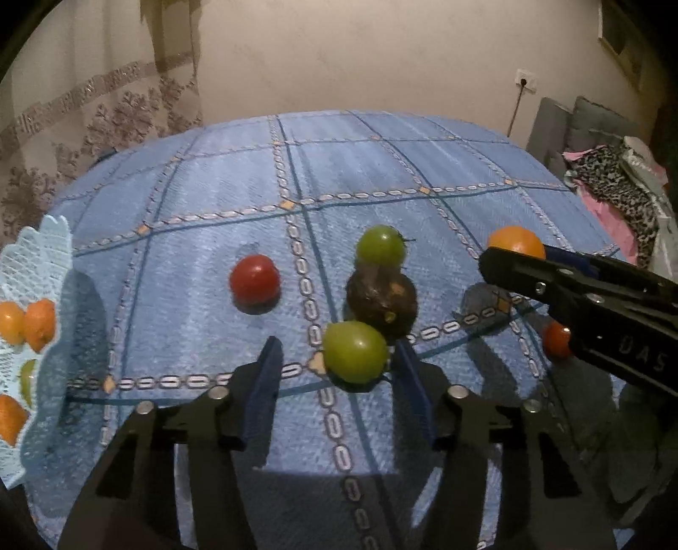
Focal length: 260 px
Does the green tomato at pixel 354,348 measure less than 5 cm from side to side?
Yes

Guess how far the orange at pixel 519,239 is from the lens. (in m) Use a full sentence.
The distance from the camera to the orange at pixel 519,239 is 0.110 m.

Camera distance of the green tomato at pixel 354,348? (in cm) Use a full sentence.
The estimated depth of the green tomato at pixel 354,348 from the camera is 10.7 cm.

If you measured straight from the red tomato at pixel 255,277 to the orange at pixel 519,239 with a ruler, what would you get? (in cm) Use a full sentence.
Between the red tomato at pixel 255,277 and the orange at pixel 519,239, the distance is 13.9 cm.

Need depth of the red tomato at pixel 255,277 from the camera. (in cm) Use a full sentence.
The red tomato at pixel 255,277 lies at roughly 13.0 cm from the camera.

